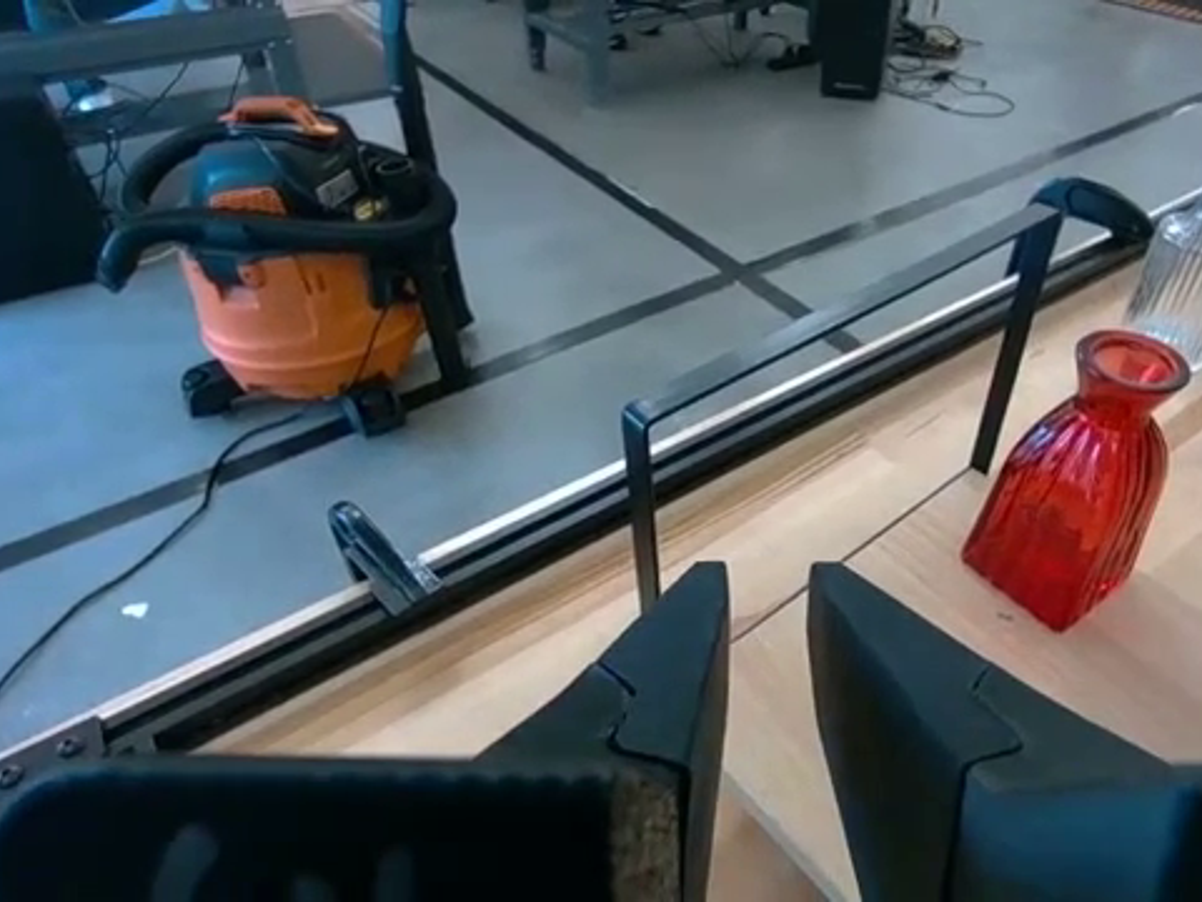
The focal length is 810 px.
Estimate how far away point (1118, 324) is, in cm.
58.0
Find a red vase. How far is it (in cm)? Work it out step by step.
Pixel: (1063, 522)
Opposite edges: (1023, 605), (1155, 341)
Span in the image = √((1155 - 1023)² + (605 - 341)²) = 295 px
True span ≈ 11.6 cm
Depth = focal length × true span / span in the image = 810 × 11.6 / 295 = 31.9 cm
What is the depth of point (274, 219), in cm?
150.7
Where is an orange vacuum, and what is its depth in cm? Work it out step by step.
Pixel: (311, 224)
Opposite edges: (275, 100), (288, 398)
Span in the image = √((288 - 275)² + (398 - 100)²) = 298 px
True span ≈ 59.7 cm
Depth = focal length × true span / span in the image = 810 × 59.7 / 298 = 162.3 cm
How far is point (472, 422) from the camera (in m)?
1.844
